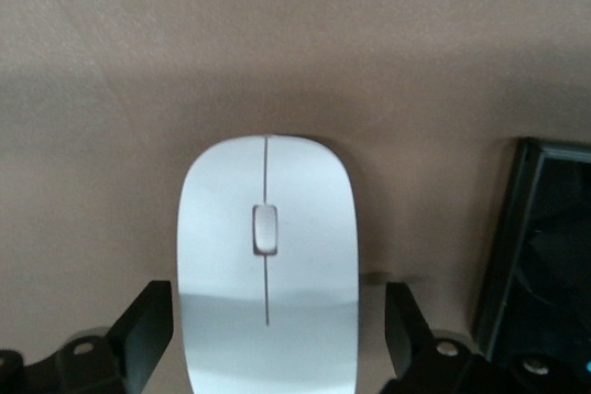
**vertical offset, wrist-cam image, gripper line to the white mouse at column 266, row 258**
The white mouse at column 266, row 258 is 3.5 cm up.

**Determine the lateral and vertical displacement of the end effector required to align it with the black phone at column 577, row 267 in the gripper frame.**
9.4 cm to the right and 2.9 cm up to line up with the black phone at column 577, row 267.

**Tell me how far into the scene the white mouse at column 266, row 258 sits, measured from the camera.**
Roughly 12.2 cm from the viewpoint.

